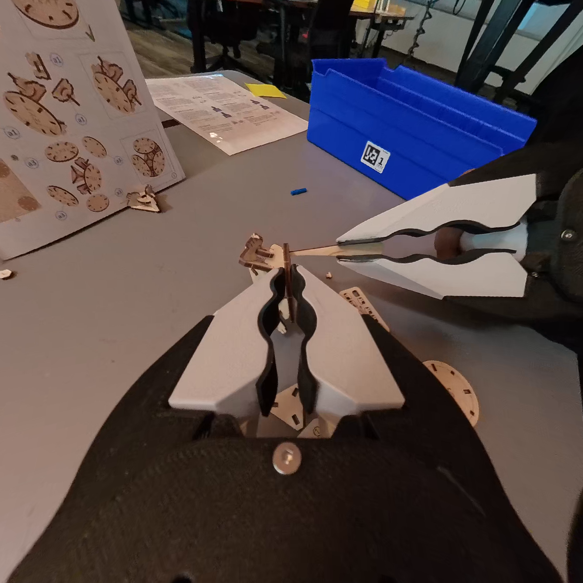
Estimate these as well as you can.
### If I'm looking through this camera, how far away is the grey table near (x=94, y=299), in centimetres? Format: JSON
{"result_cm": 19.1}

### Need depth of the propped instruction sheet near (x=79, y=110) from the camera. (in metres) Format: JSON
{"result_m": 0.200}

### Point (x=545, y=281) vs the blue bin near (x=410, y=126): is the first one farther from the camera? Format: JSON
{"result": false}

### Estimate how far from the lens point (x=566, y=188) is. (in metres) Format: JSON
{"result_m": 0.121}

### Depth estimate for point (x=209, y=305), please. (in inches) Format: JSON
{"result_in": 8.1}

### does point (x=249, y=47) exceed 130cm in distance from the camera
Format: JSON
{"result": true}

